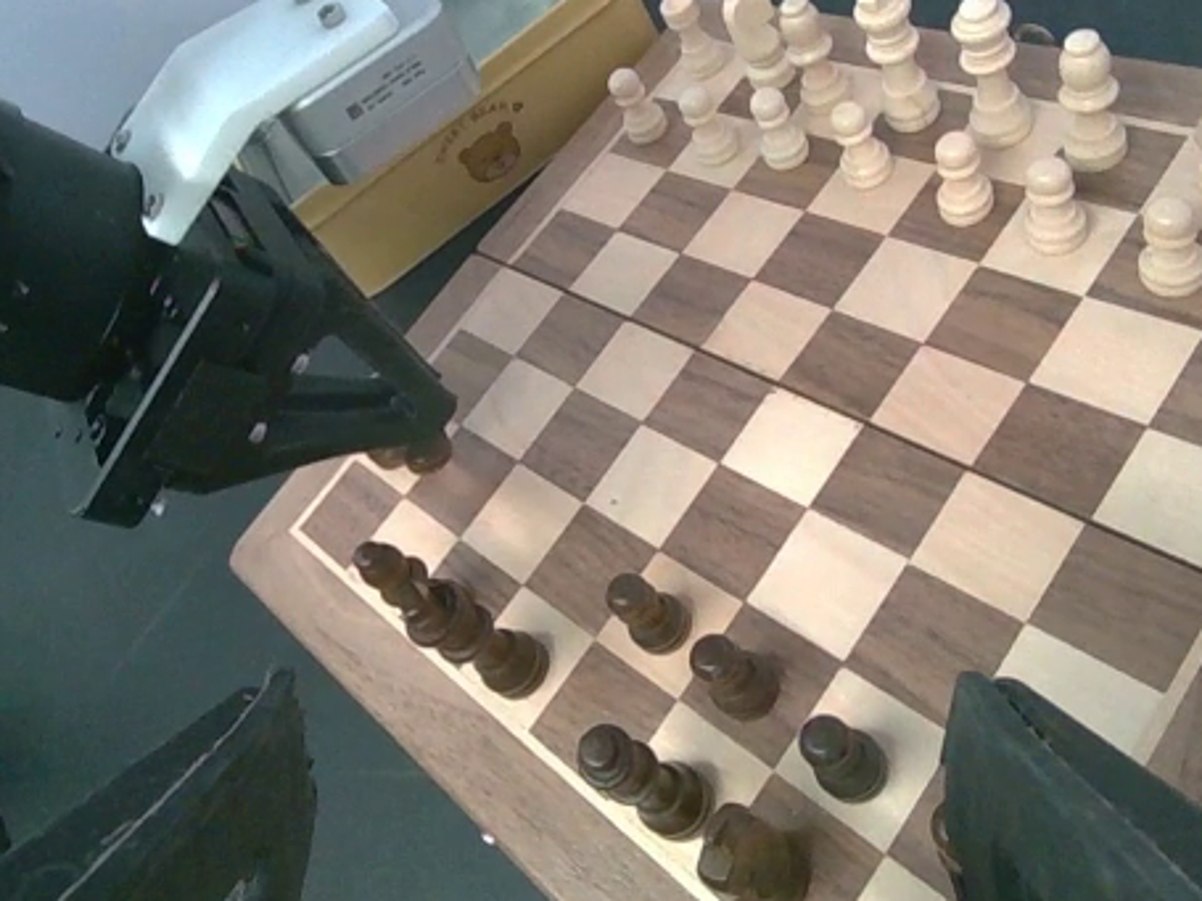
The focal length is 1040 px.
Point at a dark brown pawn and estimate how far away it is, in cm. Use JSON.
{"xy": [751, 862], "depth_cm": 20.1}
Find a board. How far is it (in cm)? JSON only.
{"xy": [915, 453], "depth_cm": 26.7}
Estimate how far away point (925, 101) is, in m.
0.322
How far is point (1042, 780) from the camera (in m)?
0.073
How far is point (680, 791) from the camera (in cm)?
23.0
